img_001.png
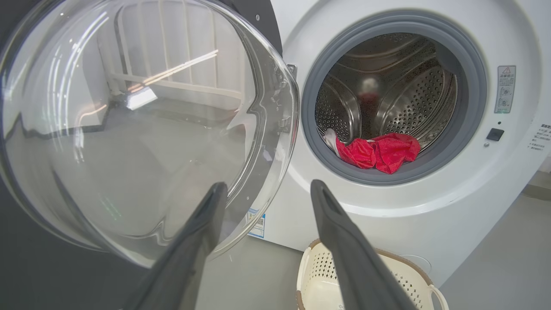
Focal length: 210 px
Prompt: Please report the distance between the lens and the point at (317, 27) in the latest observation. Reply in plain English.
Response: 388 millimetres, roughly.

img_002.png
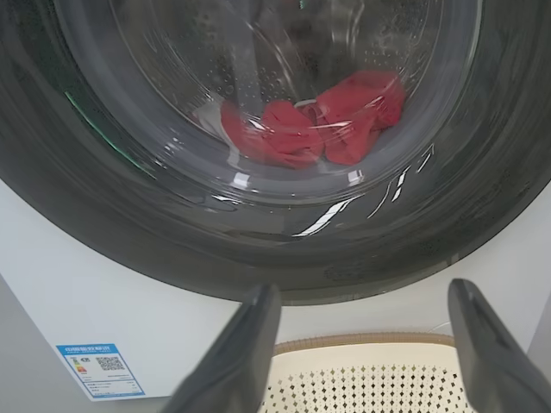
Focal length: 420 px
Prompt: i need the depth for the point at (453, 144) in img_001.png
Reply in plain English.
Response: Depth: 418 millimetres.

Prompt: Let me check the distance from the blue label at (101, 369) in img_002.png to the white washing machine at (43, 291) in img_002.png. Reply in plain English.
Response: I get 142 millimetres.

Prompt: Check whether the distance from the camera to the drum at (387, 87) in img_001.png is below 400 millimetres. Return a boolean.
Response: false

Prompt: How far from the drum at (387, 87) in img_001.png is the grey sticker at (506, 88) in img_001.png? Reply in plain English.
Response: Straight line: 390 millimetres.

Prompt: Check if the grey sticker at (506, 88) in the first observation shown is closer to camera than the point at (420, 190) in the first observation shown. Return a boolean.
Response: true

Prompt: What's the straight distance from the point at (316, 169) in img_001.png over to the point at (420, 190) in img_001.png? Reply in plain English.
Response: About 243 millimetres, straight-line.

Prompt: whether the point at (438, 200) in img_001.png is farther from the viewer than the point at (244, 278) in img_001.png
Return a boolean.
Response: false

